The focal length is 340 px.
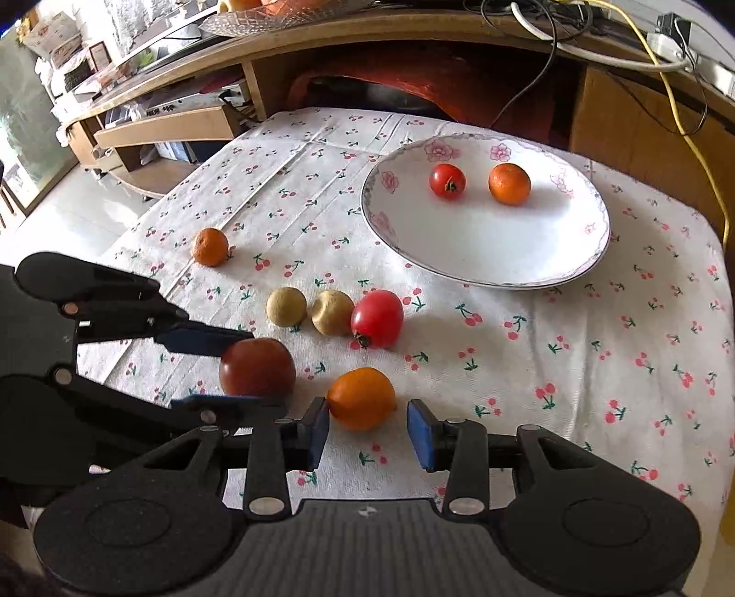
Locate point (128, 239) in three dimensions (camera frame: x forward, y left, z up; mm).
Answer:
(298, 263, 92)

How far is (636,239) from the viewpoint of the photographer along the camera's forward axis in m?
0.213

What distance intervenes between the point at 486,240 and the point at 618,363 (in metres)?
0.124

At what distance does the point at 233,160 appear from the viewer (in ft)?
1.157

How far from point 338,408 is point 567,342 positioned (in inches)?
5.50

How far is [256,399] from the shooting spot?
0.151 m

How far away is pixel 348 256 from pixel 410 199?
70 mm

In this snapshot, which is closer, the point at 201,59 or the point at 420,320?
the point at 420,320

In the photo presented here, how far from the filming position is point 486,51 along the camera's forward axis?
33.6cm

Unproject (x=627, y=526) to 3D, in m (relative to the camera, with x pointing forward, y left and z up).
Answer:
(0.037, -0.044, -0.035)

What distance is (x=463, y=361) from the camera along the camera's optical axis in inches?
7.34

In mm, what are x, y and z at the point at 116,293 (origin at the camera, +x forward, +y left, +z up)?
(138, 127, 15)

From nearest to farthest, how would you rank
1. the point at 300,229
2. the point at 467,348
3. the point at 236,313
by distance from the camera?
the point at 467,348 < the point at 236,313 < the point at 300,229

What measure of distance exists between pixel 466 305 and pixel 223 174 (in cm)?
30.5

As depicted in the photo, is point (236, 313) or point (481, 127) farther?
point (481, 127)

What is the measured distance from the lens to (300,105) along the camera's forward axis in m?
0.413

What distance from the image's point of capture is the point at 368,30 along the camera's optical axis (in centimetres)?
24.3

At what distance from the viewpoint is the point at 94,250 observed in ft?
3.503

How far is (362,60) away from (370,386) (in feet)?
1.471

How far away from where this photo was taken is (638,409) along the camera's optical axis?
14.7cm

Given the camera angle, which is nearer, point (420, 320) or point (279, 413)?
point (279, 413)

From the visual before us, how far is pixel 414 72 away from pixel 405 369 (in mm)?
364

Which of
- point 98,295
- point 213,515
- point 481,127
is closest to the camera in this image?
point 213,515
